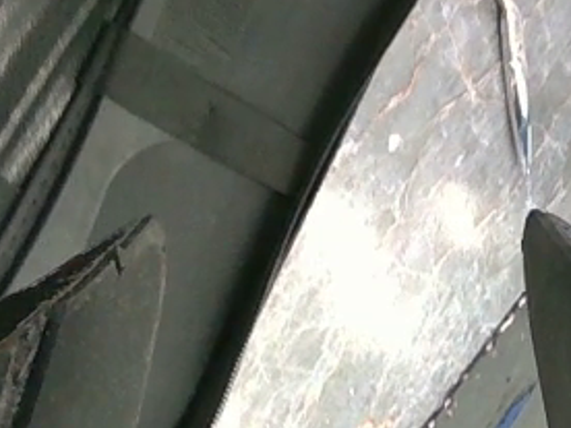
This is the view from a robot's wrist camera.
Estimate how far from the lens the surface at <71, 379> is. 0.103 m
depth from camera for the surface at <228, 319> 0.269 m
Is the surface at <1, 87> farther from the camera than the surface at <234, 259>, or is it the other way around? the surface at <234, 259>
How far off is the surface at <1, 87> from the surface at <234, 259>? 0.092 m
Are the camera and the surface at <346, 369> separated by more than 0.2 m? yes
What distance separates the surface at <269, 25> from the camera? 0.251 m
